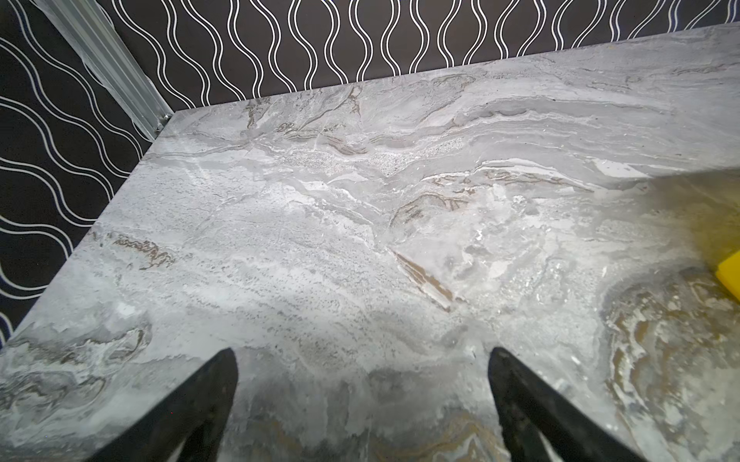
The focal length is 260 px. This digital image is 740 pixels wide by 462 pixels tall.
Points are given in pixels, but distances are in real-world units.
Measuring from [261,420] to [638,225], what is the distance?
261 millimetres

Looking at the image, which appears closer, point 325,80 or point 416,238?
point 416,238

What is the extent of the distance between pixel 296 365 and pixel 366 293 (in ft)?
0.183

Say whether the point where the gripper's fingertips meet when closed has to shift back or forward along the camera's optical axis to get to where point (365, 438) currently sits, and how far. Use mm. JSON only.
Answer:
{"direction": "forward", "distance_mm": 30}

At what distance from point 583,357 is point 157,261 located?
0.948 ft

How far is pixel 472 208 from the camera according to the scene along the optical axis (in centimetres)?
20.3

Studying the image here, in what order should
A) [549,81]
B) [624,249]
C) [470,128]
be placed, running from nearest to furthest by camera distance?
[624,249] → [470,128] → [549,81]

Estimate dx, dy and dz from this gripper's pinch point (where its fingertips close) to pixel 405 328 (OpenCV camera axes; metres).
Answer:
(0.025, 0.011, 0.059)

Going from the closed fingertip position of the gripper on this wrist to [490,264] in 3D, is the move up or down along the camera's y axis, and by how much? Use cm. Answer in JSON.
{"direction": "up", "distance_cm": 2.1}

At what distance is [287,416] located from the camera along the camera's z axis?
0.437 ft

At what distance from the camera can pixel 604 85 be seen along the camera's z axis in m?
0.287

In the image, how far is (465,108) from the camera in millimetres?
291

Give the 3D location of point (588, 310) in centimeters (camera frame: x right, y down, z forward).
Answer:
(12.8, 5.0, 14.8)

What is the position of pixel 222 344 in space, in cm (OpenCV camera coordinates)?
(-8.7, 7.3, 15.9)

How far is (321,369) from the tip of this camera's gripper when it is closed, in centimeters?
6.3

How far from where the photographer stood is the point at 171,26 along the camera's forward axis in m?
0.339

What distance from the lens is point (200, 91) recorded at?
0.394 metres

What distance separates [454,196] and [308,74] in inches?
11.91

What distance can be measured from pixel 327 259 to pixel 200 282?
94mm

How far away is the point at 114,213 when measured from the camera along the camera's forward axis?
9.74 inches

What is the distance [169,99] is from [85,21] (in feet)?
0.354

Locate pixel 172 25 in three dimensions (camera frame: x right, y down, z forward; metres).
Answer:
(-0.252, -0.235, 0.339)

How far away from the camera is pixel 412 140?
0.872 ft

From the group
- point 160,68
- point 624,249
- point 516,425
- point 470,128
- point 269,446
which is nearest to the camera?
point 516,425

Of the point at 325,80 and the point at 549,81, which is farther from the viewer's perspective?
the point at 325,80

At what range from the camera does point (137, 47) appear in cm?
35.1

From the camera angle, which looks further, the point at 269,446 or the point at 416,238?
the point at 416,238
